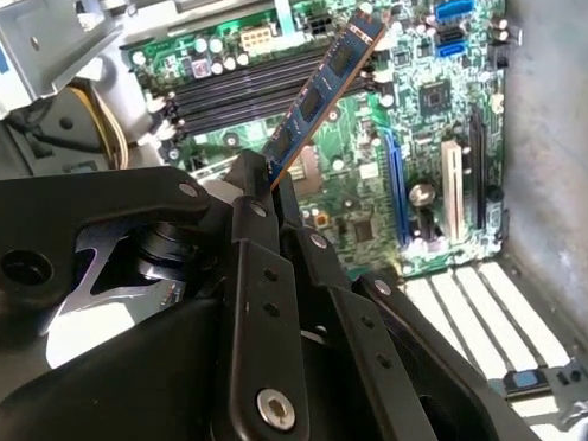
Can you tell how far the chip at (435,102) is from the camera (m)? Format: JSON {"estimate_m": 0.329}
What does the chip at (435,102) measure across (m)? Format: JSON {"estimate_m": 0.022}
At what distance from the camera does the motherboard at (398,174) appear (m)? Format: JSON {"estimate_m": 0.349}
